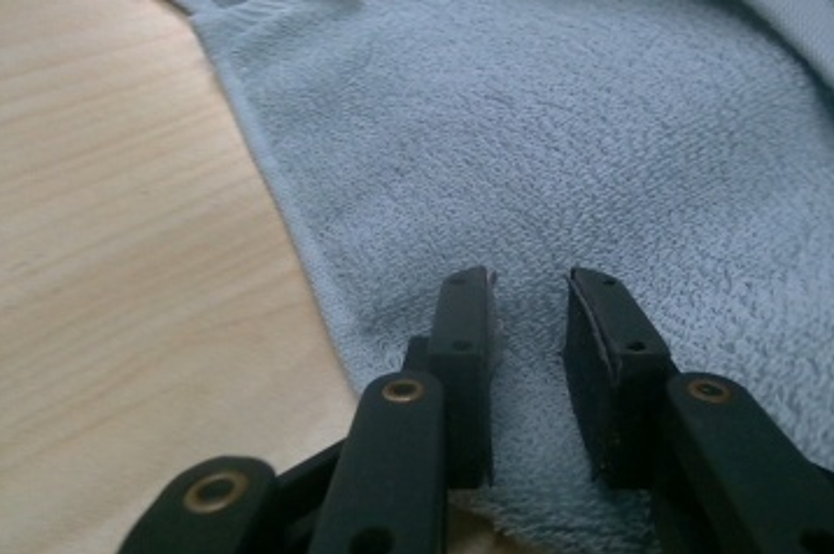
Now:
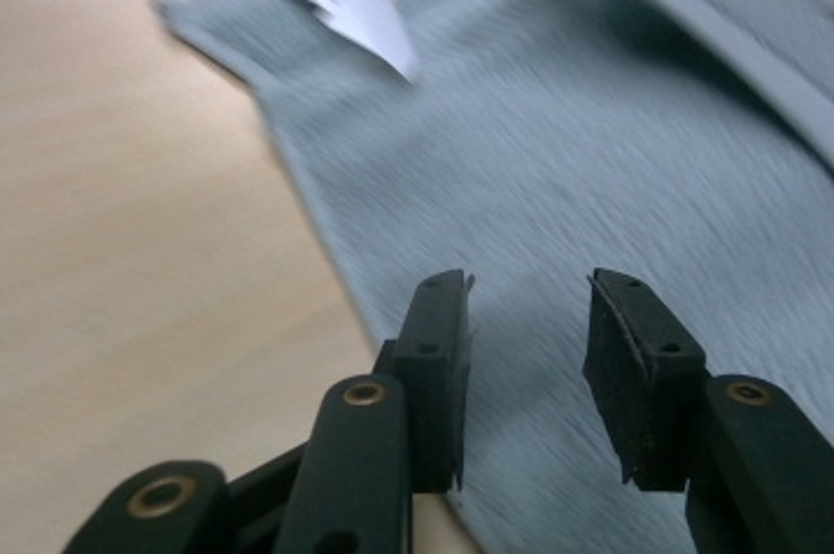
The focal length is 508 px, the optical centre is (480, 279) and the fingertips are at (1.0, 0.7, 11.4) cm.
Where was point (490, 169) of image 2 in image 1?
[429, 79]
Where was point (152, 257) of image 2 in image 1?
[91, 197]
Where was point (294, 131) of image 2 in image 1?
[232, 58]
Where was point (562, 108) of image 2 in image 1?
[510, 12]
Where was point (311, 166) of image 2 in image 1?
[253, 94]
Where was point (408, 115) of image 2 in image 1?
[346, 30]
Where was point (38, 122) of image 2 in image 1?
out of view
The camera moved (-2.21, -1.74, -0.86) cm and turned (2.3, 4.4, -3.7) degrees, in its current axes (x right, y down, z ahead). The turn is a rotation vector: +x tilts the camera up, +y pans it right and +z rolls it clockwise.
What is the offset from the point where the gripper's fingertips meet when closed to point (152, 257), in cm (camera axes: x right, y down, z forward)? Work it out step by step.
In image 1: (91, 197)
Lens distortion: small
With the camera's turn undone = (91, 197) rotated by (-2.3, -4.4, 3.7) degrees = (34, 186)
Parallax in x = 34 - 152 = -118 px
Pixels from centre = 34 - 480 = -446 px
Depth = (focal length * move right - pixels from centre * move ahead) / parallax = (508 * (-2.21) - (-446) * (-0.86)) / (-118) = (-1122.68 - 383.56) / (-118) = -1506.24 / (-118) = 12.8 cm
Right of the camera = (x - centre x) * depth / focal length = (152 - 480) * 12.8 / 508 = -8.3 cm
Down from the camera = (y - centre y) * depth / focal length = (257 - 279) * 12.8 / 508 = -0.6 cm
Offset = (right, down, depth) - fingertips = (-8.3, -0.6, 12.8) - (1.0, 0.7, 11.4) = (-9.3, -1.3, 1.4) cm
Would the fingertips close on that exact spot? no
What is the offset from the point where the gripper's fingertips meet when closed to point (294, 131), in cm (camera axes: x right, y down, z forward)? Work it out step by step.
In image 1: (232, 58)
Lens distortion: small
With the camera's turn undone = (232, 58) rotated by (-2.3, -4.4, 3.7) degrees = (201, 56)
Parallax in x = 201 - 294 = -93 px
Pixels from centre = 201 - 480 = -279 px
Depth = (focal length * move right - pixels from centre * move ahead) / parallax = (508 * (-2.21) - (-279) * (-0.86)) / (-93) = (-1122.68 - 239.94) / (-93) = -1362.62 / (-93) = 14.7 cm
Right of the camera = (x - centre x) * depth / focal length = (294 - 480) * 14.7 / 508 = -5.4 cm
Down from the camera = (y - centre y) * depth / focal length = (131 - 279) * 14.7 / 508 = -4.3 cm
Offset = (right, down, depth) - fingertips = (-5.4, -4.3, 14.7) - (1.0, 0.7, 11.4) = (-6.4, -5.0, 3.3) cm
Would the fingertips close on that exact spot? no
